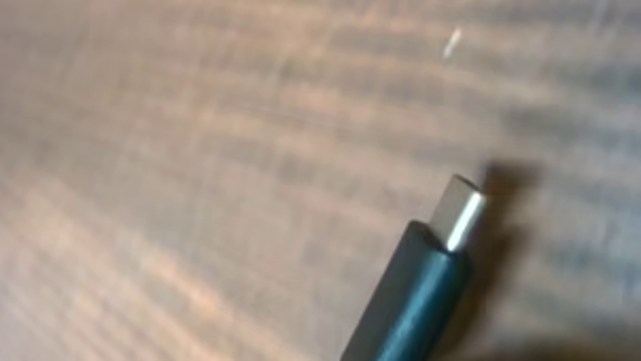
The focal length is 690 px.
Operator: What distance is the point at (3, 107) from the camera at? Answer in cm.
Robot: ~16.6 centimeters
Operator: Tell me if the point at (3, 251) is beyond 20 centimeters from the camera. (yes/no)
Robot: no
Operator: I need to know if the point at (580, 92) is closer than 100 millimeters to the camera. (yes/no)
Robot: yes
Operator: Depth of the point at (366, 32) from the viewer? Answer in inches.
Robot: ~3.8 inches
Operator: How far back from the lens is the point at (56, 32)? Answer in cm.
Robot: ~14.7 centimeters
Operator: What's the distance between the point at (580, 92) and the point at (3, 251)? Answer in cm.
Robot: ~14.7 centimeters
